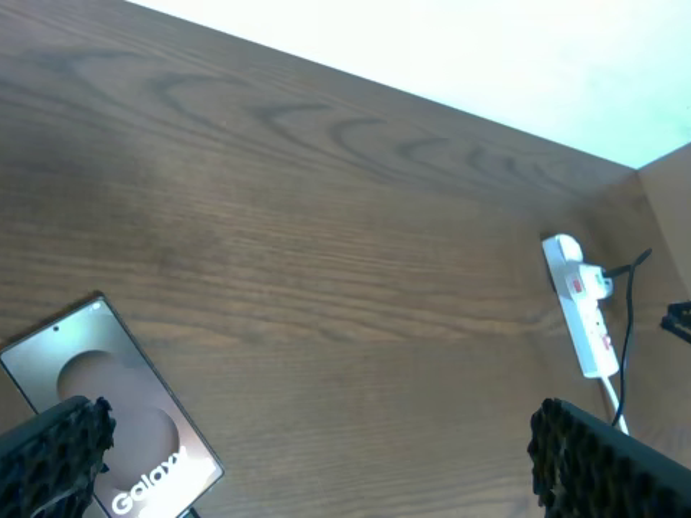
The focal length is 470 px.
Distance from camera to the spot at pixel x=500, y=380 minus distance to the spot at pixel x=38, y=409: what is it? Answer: around 268mm
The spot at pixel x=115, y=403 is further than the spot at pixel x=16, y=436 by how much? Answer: around 248mm
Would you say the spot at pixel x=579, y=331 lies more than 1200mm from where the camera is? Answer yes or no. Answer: no
